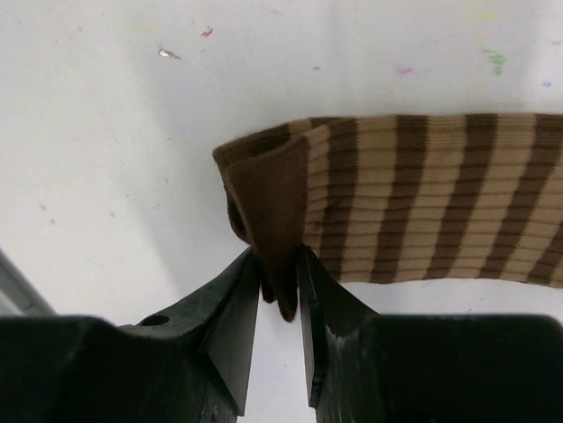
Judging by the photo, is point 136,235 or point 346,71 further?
point 136,235

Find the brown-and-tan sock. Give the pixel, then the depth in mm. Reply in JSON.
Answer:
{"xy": [429, 194], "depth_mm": 135}

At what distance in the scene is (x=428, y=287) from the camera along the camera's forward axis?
0.175 meters

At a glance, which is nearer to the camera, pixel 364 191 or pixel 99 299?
pixel 364 191

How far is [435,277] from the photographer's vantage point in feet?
0.526

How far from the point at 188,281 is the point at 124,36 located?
109 mm

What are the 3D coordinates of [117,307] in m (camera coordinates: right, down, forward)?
(-0.086, 0.050, 0.187)

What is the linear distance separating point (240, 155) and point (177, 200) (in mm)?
38

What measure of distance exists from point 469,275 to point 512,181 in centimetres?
5.0

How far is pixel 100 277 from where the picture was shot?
174mm

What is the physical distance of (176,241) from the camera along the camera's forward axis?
160mm

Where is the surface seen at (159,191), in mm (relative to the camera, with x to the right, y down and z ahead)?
(-49, -8, 145)

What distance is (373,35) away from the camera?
0.362 feet

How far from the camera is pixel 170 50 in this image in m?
0.114

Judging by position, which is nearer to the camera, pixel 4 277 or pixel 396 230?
pixel 396 230

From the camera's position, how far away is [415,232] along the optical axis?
14.6 cm

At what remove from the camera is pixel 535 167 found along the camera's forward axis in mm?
128

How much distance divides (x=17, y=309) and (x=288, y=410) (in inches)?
7.09
